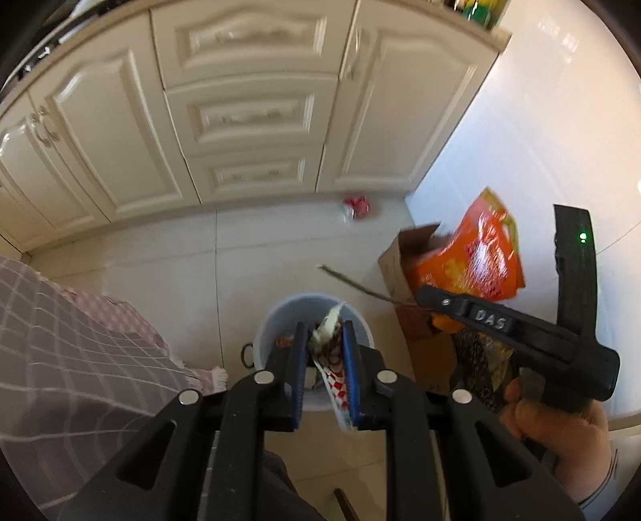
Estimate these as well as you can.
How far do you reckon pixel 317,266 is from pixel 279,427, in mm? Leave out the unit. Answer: 769
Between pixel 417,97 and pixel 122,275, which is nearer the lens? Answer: pixel 417,97
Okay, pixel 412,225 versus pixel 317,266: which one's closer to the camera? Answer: pixel 317,266
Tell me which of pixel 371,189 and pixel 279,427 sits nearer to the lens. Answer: pixel 279,427
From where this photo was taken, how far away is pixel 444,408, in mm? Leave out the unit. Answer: 64
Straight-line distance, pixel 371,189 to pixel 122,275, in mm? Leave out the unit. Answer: 1007
